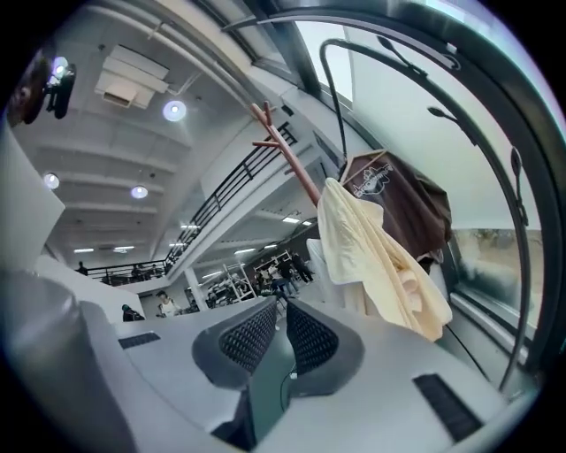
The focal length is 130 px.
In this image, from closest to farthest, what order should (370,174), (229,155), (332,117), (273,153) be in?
(370,174), (332,117), (273,153), (229,155)

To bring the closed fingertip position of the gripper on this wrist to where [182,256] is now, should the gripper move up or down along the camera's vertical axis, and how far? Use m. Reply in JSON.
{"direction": "down", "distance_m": 0.801}

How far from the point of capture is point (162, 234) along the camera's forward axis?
5.044m

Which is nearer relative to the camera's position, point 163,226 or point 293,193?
point 293,193

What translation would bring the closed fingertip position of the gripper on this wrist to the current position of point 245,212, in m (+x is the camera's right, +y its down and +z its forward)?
(-0.804, -0.466, 2.726)

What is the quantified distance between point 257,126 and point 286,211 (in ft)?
8.993

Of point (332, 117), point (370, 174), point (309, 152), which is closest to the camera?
point (370, 174)

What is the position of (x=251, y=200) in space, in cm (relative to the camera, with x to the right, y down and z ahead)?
(-65.6, -66.2, 273.8)

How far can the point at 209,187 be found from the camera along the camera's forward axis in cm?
378.5

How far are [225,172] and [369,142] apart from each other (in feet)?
11.838

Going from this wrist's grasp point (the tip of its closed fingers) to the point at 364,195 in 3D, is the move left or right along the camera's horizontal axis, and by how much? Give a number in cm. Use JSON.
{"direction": "right", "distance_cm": 49.5}

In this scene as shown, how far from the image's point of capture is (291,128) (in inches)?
98.93

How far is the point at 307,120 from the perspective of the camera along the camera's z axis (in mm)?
1210

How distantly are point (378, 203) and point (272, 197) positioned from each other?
2300 millimetres

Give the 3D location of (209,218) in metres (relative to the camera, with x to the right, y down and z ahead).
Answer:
(-2.219, -0.414, 3.729)

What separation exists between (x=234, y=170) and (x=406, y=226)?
3.501 meters

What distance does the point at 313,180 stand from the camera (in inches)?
137.53

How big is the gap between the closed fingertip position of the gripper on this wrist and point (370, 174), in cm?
91.3

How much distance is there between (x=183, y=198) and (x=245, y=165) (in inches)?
122.22

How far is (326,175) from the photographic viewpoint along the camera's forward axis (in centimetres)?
296.6

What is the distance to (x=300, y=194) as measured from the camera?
386.6 centimetres

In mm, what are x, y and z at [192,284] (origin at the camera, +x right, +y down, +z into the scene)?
(-3206, 1870, 4041)

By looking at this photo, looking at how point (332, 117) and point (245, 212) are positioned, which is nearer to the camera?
point (332, 117)

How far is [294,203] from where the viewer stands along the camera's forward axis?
4229mm

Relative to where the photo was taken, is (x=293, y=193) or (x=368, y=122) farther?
(x=293, y=193)

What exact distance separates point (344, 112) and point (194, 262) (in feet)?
16.858

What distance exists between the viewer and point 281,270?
226.26 inches
